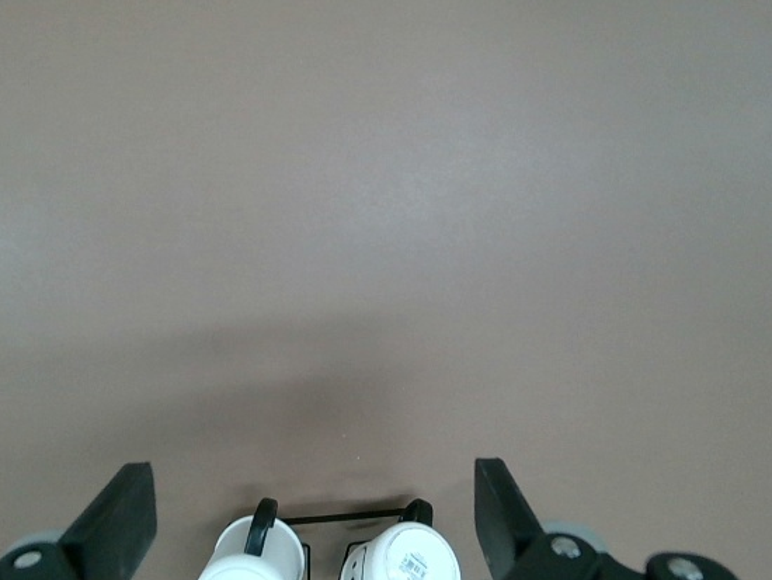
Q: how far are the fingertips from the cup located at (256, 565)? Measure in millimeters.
389 mm
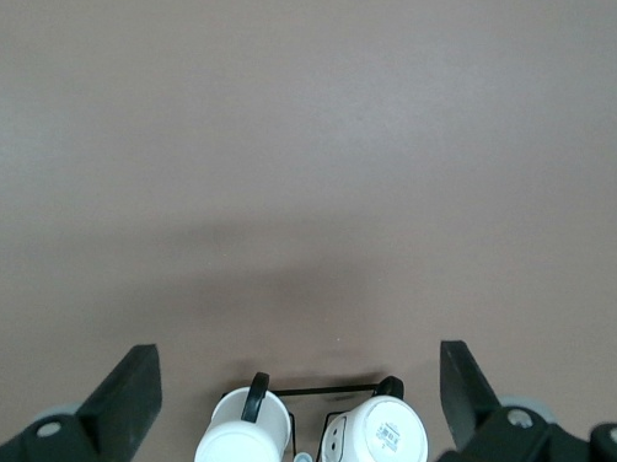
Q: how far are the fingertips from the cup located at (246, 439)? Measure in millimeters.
388 mm
